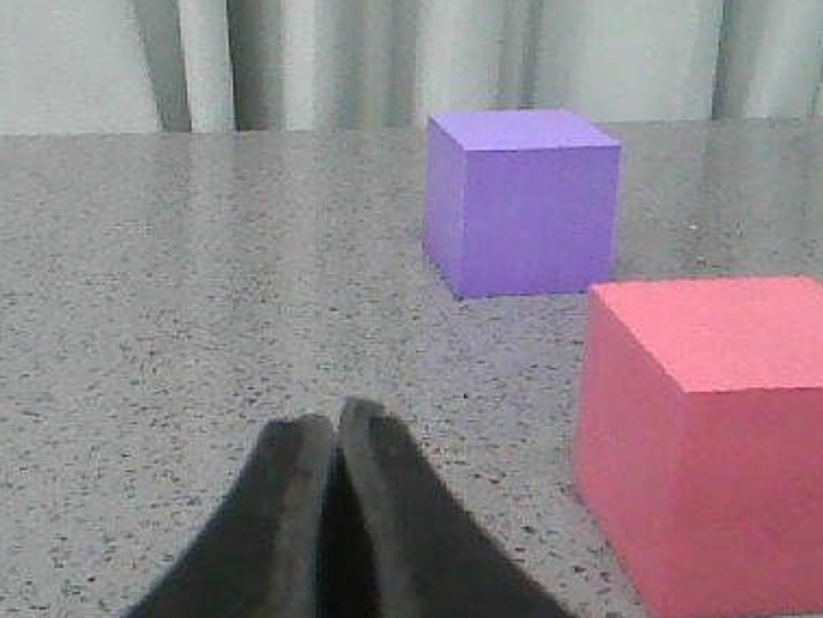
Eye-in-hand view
Suppose this photo were printed on window glass so it reads correctly from indoors. Seen from indoors, is the pink-red cube at pixel (760,431) to the left or right of the purple cube at pixel (519,181)?
Right
Between the purple cube at pixel (519,181) and the pink-red cube at pixel (760,431), which has the larger pixel column number, counting from the image's left edge: the purple cube at pixel (519,181) or the pink-red cube at pixel (760,431)?
The pink-red cube
Treated as a south-up map, would the purple cube at pixel (519,181) lie to the south of the pink-red cube at pixel (760,431)?
Yes
With focus locked on the pink-red cube at pixel (760,431), does the purple cube at pixel (519,181) sit behind the focus or in front of the focus?
Behind the focus
Would it be accurate to say the purple cube at pixel (519,181) is farther from the camera than the pink-red cube at pixel (760,431)?
Yes
Suppose the image is mirrored top-to-bottom; is the purple cube at pixel (519,181) then positioned higher in it than the pink-red cube at pixel (760,431)?
No
